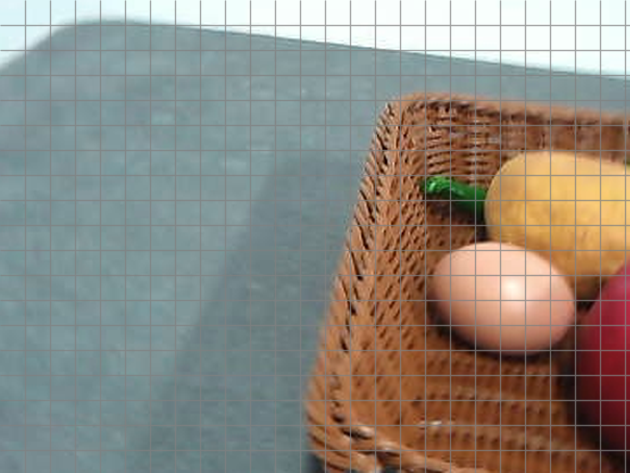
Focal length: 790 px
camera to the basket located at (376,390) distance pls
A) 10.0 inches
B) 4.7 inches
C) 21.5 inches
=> A) 10.0 inches
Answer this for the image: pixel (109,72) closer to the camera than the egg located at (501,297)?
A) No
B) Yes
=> A) No
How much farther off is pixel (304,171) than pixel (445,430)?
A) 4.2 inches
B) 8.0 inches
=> B) 8.0 inches
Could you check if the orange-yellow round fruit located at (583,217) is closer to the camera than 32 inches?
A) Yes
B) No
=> A) Yes
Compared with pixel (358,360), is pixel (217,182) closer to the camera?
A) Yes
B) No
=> B) No
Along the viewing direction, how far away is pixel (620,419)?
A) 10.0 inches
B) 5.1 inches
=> A) 10.0 inches
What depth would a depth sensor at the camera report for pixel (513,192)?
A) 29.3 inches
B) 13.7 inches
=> B) 13.7 inches
